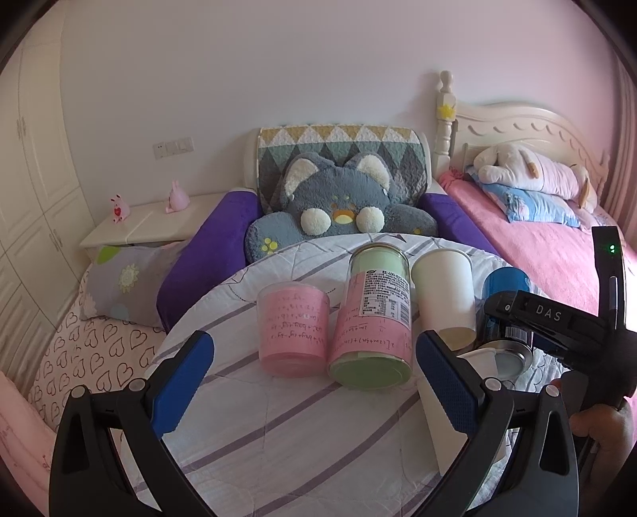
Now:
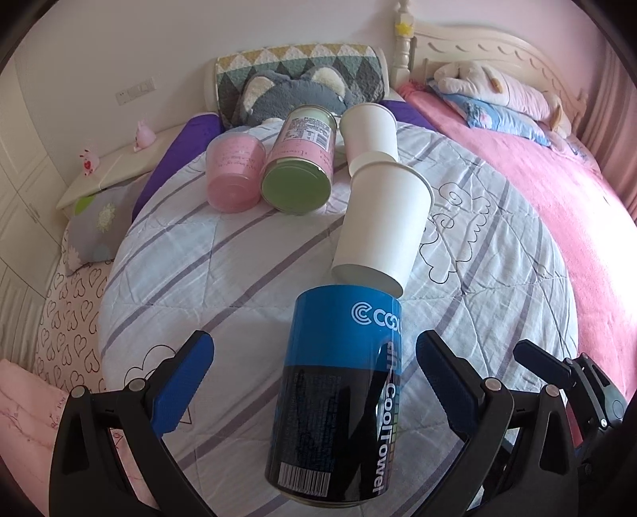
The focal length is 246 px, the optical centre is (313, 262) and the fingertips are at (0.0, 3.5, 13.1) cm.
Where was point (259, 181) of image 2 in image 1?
[327, 359]
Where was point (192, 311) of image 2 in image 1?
[245, 491]
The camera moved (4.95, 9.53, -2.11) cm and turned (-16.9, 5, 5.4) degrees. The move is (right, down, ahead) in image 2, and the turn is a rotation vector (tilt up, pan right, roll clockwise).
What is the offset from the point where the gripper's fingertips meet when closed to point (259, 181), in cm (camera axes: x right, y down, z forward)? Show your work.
Match in image 1: (327, 359)
Lens distortion: too large to triangulate
Estimated depth ≈ 21.3 cm
Right of the camera ≈ -4.9 cm
Down from the camera ≈ -7.4 cm
From the fingertips = (right, down, depth) - fingertips = (-4.9, -7.4, 21.3) - (0.0, 3.5, 13.1) = (-4.9, -10.9, 8.2) cm
Between the fingers? no
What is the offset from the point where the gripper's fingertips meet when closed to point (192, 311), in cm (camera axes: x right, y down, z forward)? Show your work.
Match in image 1: (245, 491)
Lens distortion: too large to triangulate
Estimated depth ≈ 17.9 cm
Right of the camera ≈ -9.7 cm
Down from the camera ≈ 4.0 cm
From the fingertips = (right, down, depth) - fingertips = (-9.7, 4.0, 17.9) - (0.0, 3.5, 13.1) = (-9.7, 0.5, 4.8) cm
Between the fingers? no
